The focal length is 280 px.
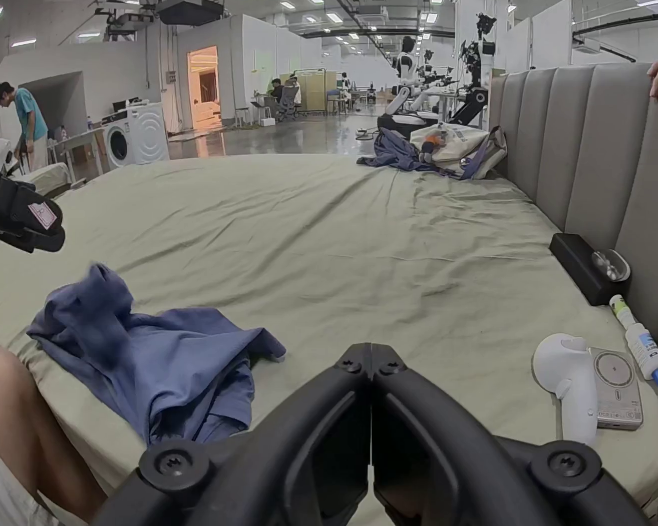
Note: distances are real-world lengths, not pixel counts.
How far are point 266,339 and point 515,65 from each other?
159.01 inches

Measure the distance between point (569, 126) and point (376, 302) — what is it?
1.692ft

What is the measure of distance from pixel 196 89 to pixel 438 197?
8.306m

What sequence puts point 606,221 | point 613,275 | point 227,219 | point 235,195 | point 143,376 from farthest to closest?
point 235,195 → point 227,219 → point 606,221 → point 613,275 → point 143,376

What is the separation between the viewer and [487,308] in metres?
0.319

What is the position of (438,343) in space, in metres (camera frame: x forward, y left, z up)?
(0.288, -0.116, -0.090)

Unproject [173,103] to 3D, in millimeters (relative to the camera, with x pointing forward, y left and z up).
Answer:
(6349, 4467, 4155)

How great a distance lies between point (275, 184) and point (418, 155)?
0.489 m

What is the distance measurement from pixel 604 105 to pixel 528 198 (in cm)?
34.2

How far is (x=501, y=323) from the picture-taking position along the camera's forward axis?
29.5 centimetres

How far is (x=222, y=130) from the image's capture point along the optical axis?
6.167 metres

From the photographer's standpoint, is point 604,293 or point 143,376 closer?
point 143,376

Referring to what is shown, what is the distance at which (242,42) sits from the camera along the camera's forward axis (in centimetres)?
546.2

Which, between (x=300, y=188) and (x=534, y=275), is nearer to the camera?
(x=534, y=275)

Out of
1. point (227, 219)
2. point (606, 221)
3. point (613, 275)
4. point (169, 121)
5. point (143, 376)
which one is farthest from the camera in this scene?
point (169, 121)

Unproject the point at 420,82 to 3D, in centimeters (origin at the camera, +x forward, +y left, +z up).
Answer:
(324.0, -121.1, 248.5)

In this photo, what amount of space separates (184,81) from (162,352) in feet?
28.341

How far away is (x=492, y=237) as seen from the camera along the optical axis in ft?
1.493

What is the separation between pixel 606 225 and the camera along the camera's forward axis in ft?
1.005

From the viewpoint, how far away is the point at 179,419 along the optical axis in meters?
0.212

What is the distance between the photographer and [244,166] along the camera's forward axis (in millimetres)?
998

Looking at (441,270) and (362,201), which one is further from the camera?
(362,201)

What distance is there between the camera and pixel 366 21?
18.673 ft
